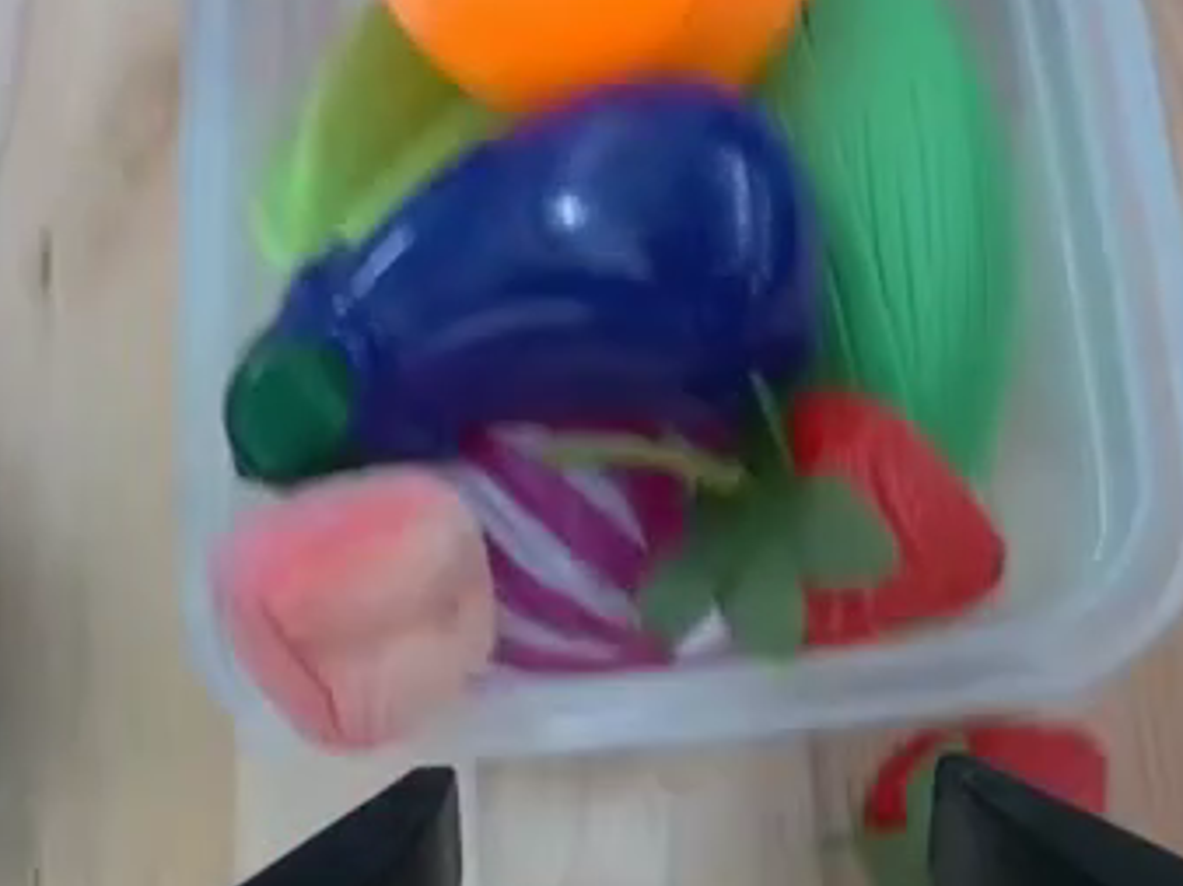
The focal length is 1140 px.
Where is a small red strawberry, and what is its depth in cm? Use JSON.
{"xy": [855, 443], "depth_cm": 11.8}
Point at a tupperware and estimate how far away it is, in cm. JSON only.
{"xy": [1104, 492], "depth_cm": 12.4}
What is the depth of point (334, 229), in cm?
14.1
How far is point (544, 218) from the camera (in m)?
0.12
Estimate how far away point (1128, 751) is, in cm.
16.3
